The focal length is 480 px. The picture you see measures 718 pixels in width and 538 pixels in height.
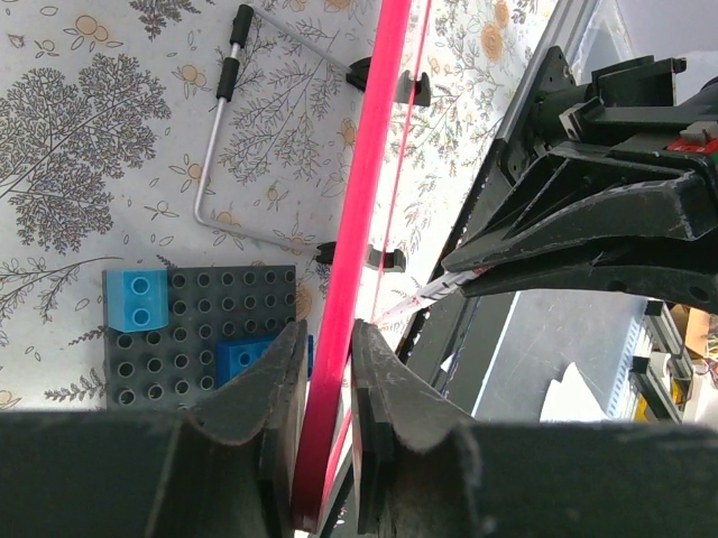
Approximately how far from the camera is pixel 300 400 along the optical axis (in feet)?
0.33

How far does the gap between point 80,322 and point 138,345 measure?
3.3cm

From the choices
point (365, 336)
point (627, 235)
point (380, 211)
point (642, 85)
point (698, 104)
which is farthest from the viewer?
point (642, 85)

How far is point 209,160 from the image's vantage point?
0.31m

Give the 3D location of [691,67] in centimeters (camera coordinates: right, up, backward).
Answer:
(30.6, 18.6, -45.4)

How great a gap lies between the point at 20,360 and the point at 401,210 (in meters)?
0.30

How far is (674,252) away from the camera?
0.609ft

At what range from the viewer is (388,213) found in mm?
421

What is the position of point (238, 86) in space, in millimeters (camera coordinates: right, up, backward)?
(-81, 122, -319)

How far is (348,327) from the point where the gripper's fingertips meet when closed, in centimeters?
3.5

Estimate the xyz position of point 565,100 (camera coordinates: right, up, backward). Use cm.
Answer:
(22.7, 18.6, -53.8)

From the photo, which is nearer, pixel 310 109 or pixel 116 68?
pixel 116 68

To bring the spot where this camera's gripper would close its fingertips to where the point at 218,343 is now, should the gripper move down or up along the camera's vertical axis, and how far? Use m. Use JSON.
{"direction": "down", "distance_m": 0.026}

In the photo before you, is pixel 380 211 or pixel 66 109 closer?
pixel 66 109

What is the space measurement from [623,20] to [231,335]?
2.604 feet

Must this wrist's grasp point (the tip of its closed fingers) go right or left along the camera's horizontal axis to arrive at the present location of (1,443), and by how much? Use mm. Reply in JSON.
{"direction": "left", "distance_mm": 16}

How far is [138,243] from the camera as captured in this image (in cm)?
27.8

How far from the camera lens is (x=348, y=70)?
1.259 ft

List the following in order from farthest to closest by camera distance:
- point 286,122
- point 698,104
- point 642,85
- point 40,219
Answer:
point 642,85 → point 286,122 → point 40,219 → point 698,104

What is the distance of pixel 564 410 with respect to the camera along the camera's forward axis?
648 mm

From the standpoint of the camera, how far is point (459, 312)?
49.3cm

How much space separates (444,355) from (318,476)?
15.25 inches

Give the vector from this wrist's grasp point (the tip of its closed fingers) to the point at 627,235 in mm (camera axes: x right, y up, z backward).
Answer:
(119, 34, -54)

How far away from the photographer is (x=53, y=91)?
0.25 metres

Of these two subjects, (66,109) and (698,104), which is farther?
(66,109)

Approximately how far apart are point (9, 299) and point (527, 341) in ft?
1.71

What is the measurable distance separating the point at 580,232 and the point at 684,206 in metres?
0.04
